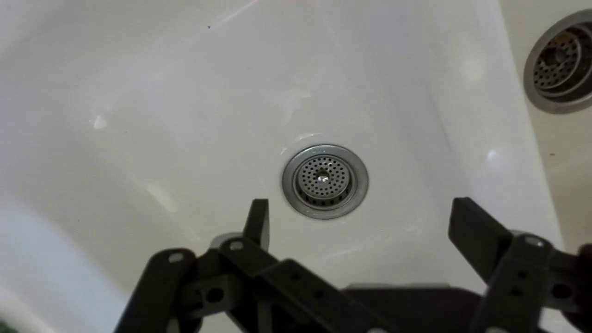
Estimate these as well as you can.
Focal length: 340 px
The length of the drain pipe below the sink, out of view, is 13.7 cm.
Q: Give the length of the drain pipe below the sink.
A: The drain pipe below the sink is 13.7 cm long.
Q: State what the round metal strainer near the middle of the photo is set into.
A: It is set into the bottom of a white sink basin.
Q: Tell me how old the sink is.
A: The photo can't show how old the sink is, so I can't tell.
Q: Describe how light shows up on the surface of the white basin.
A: The glossy white surface shows several bright reflections and soft glare.
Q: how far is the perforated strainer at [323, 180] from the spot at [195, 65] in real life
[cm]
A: Roughly 21.1 cm.
